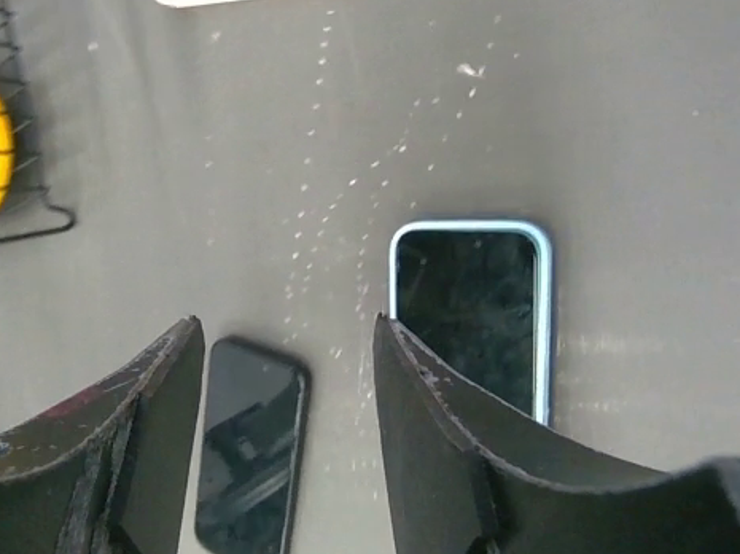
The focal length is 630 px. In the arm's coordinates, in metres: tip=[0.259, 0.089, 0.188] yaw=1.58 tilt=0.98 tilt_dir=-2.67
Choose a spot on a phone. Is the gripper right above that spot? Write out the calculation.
Phone: pixel (257, 400)
Where the gripper would land: (490, 280)
Offset right in the image ≈ -0.141 m
Offset up in the image ≈ -0.081 m
Image right, in the arm's axes = (cos(yaw), sin(yaw)) = (cos(1.58), sin(1.58)) = (-0.009, 1.000)
Image up, in the arm's axes = (-sin(yaw), cos(yaw)) = (-1.000, -0.009)
Move = offset right × image right + offset up × image up = -0.141 × (-0.009, 1.000) + (-0.081) × (-1.000, -0.009) = (0.082, -0.140) m
New position = tip + move = (0.259, 0.089) + (0.082, -0.140) = (0.341, -0.051) m
Length of the move = √(0.082² + (-0.140)²) = 0.162 m
Lined up (within 0.02 m)? 0.162 ≥ 0.02, so no
